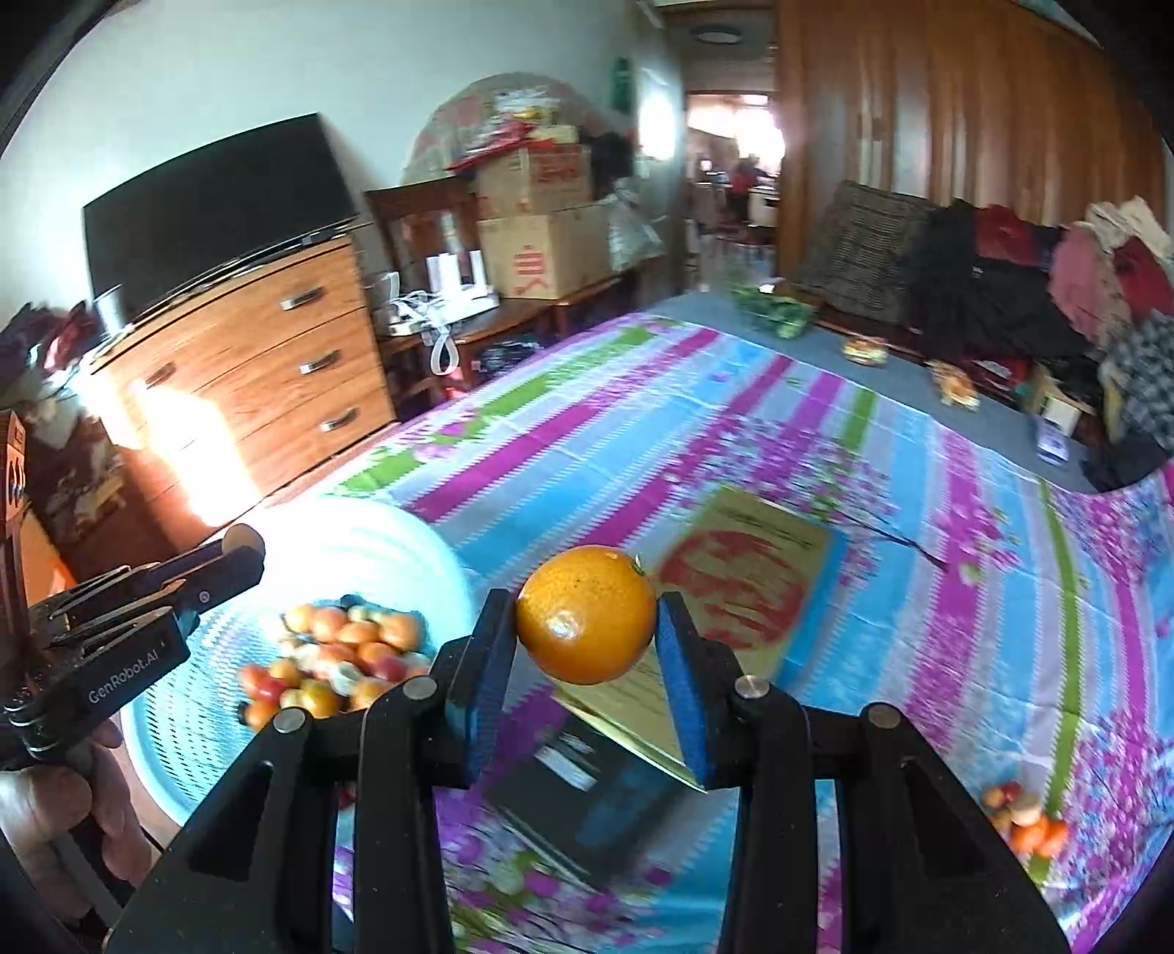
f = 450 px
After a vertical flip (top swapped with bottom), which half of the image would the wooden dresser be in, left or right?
Left.

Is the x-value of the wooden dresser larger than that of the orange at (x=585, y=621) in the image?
No.

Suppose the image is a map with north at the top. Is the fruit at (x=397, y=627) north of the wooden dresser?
No.

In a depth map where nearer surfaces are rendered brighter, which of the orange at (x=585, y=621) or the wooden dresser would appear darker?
The wooden dresser.

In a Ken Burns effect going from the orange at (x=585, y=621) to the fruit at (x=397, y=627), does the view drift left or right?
Left.

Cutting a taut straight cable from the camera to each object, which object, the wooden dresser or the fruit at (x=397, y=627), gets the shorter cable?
The fruit.

